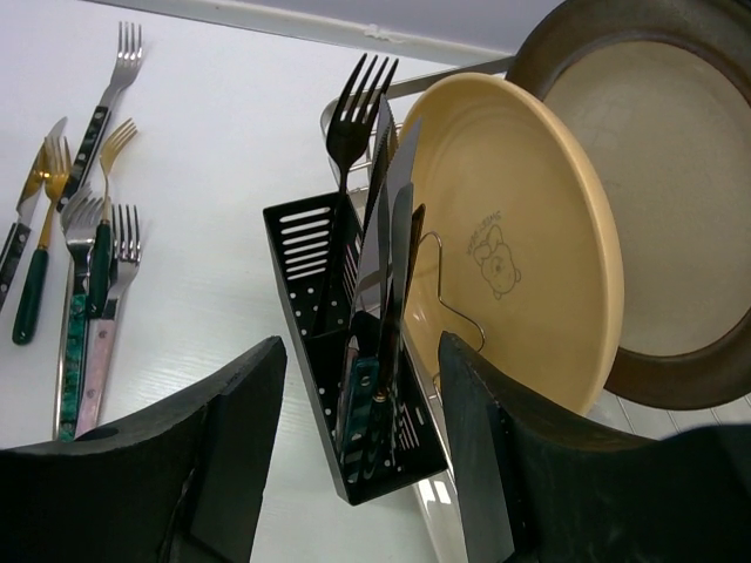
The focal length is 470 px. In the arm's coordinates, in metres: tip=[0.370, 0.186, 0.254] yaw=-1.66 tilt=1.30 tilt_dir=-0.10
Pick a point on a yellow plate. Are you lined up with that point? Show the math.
Yellow plate: pixel (509, 190)
Where the gripper would land, going straight down: (362, 404)
Gap right in the picture ≈ 0.077 m
Gap up in the picture ≈ 0.101 m
Picture right, in the arm's axes = (cos(yaw), sin(yaw)) = (cos(-1.66), sin(-1.66)) = (-0.089, -0.996)
Picture up, in the arm's axes = (-sin(yaw), cos(yaw)) = (0.996, -0.089)
Move = gap right · picture right + gap up · picture up = 0.077 · (-0.089, -0.996) + 0.101 · (0.996, -0.089) = (0.094, -0.086) m
Goal = tip + move = (0.370, 0.186) + (0.094, -0.086) = (0.464, 0.100) m
Length of the move = √(0.094² + (-0.086)²) = 0.127 m
Lined up (within 0.02 m)? 0.127 ≥ 0.02, so no
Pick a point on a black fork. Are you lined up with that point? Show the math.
Black fork: pixel (347, 137)
Where the gripper would land, going straight down: (362, 404)
Gap right in the picture ≈ -0.008 m
Gap up in the picture ≈ 0.125 m
Picture right, in the arm's axes = (cos(yaw), sin(yaw)) = (cos(-1.66), sin(-1.66)) = (-0.089, -0.996)
Picture up, in the arm's axes = (-sin(yaw), cos(yaw)) = (0.996, -0.089)
Move = gap right · picture right + gap up · picture up = -0.008 · (-0.089, -0.996) + 0.125 · (0.996, -0.089) = (0.125, -0.003) m
Goal = tip + move = (0.370, 0.186) + (0.125, -0.003) = (0.495, 0.183) m
Length of the move = √(0.125² + (-0.003)²) = 0.125 m
Lined up (within 0.02 m)? 0.125 ≥ 0.02, so no
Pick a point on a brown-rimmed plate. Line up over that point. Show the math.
Brown-rimmed plate: pixel (645, 79)
Where the gripper would land, going straight down: (362, 404)
Gap right in the picture ≈ 0.138 m
Gap up in the picture ≈ 0.140 m
Picture right, in the arm's axes = (cos(yaw), sin(yaw)) = (cos(-1.66), sin(-1.66)) = (-0.089, -0.996)
Picture up, in the arm's axes = (-sin(yaw), cos(yaw)) = (0.996, -0.089)
Move = gap right · picture right + gap up · picture up = 0.138 · (-0.089, -0.996) + 0.140 · (0.996, -0.089) = (0.127, -0.150) m
Goal = tip + move = (0.370, 0.186) + (0.127, -0.150) = (0.497, 0.036) m
Length of the move = √(0.127² + (-0.150)²) = 0.197 m
Lined up to begin with (within 0.02 m)? 0.197 ≥ 0.02, so no
